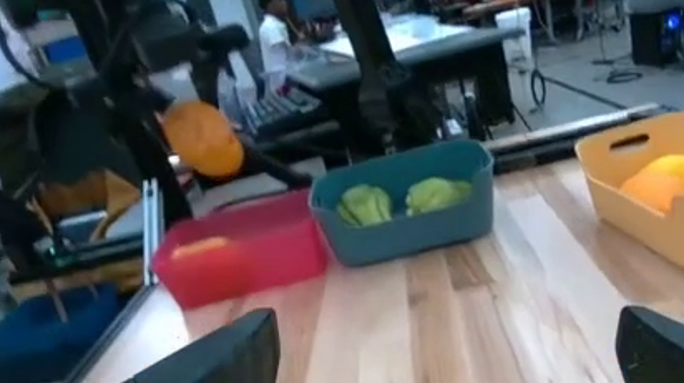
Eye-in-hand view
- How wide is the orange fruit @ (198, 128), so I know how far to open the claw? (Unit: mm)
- I'd say 63 millimetres.
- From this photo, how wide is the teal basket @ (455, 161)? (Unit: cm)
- About 18.7 centimetres, judging by the image.
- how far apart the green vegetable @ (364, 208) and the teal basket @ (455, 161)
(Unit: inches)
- I'd say 5.2 inches.
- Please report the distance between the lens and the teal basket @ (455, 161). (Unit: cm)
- Maybe 66.6 centimetres.
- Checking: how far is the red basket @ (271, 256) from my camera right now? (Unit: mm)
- Roughly 581 millimetres.
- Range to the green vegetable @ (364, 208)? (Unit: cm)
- Approximately 61.9 centimetres.
